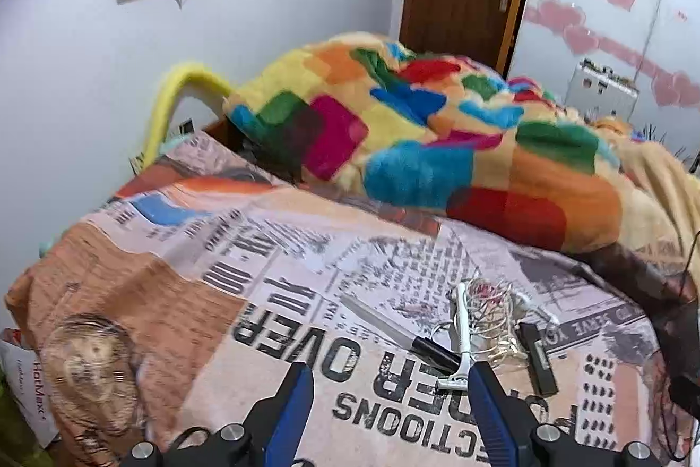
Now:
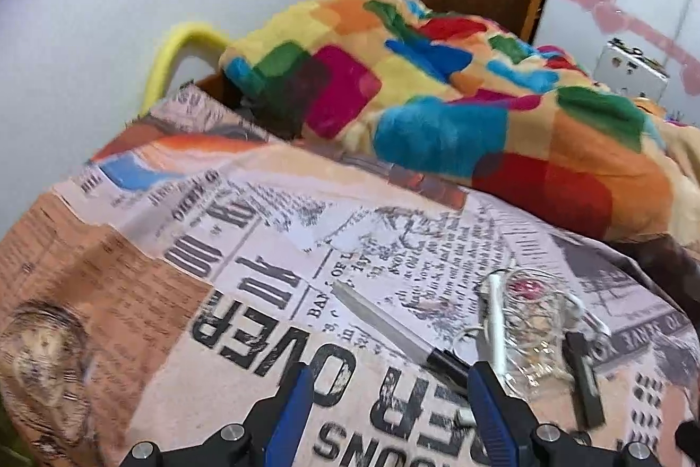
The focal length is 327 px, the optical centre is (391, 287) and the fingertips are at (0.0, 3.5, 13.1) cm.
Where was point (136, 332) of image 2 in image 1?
[183, 337]
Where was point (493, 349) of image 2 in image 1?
[460, 335]
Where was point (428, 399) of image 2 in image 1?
[415, 373]
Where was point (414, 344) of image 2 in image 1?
[403, 335]
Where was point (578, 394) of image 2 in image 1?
[532, 369]
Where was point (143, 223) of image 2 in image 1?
[180, 252]
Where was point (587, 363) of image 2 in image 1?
[540, 346]
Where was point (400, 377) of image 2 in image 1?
[393, 358]
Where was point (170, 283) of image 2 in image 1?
[210, 299]
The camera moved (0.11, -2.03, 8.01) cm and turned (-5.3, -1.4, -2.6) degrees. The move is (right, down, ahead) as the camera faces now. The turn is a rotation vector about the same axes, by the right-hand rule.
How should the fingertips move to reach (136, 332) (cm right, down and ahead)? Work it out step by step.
Same point in image 1: (183, 337)
Lens distortion: too large to triangulate
Depth ~ 18.9 cm
Right of the camera ~ -19.3 cm
Down from the camera ~ 3.4 cm
Offset = (right, down, depth) - fingertips = (-19.3, 3.4, 18.9) - (0.0, 3.5, 13.1) = (-19.3, -0.1, 5.8) cm
Between the fingers? no
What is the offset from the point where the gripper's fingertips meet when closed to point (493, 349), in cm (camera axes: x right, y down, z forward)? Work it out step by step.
Same point in image 1: (460, 335)
Lens distortion: small
Corrected for the turn = (460, 335) rotated by (5.3, 1.4, 2.6) degrees = (466, 308)
Parallax in y = 308 - 349 = -41 px
Pixels from centre = 308 - 287 = 21 px
Depth = (focal length * move down - pixels from centre * move ahead) / parallax = (327 * (-2.03) - 21 * 8.01) / (-41) = (-663.81 - 168.21) / (-41) = -832.02 / (-41) = 20.3 cm
Right of the camera ~ 6.6 cm
Down from the camera ~ 4.0 cm
Offset = (right, down, depth) - fingertips = (6.6, 4.0, 20.3) - (0.0, 3.5, 13.1) = (6.6, 0.5, 7.2) cm
Between the fingers? no
